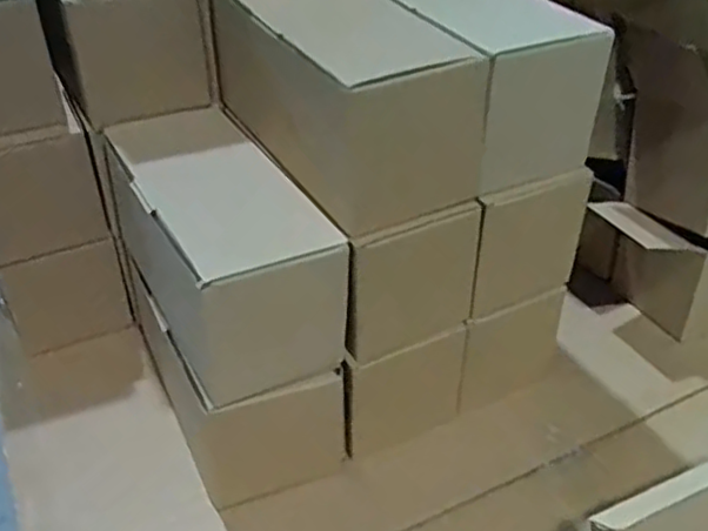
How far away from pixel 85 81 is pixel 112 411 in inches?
9.79

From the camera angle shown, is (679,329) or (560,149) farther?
(679,329)

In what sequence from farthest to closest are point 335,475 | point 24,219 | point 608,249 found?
1. point 608,249
2. point 24,219
3. point 335,475

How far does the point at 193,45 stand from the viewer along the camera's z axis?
1.869ft

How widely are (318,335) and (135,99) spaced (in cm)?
22.9

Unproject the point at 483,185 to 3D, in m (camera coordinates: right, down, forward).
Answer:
(0.082, -0.051, 0.478)

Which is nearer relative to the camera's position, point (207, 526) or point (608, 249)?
point (207, 526)

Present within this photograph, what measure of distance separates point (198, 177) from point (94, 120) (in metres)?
0.104

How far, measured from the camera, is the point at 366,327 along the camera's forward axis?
0.490m

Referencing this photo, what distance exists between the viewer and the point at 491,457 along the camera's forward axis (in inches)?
22.02

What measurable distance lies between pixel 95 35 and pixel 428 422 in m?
0.370

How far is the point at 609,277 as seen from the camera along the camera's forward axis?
721 mm

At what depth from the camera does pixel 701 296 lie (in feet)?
2.045

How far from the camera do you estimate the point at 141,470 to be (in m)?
0.538

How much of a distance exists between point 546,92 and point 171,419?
35.8 centimetres

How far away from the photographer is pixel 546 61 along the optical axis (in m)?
0.445

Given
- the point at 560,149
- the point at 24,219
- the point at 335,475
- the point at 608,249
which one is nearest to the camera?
the point at 560,149

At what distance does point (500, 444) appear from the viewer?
569mm

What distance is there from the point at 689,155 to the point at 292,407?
0.360 metres

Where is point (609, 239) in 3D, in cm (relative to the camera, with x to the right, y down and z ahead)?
(23.7, -2.5, 70.3)

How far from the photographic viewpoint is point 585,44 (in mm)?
454

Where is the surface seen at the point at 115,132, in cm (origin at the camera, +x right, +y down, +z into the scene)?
(-17.7, -9.9, 56.2)

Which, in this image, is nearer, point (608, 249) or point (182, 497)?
point (182, 497)
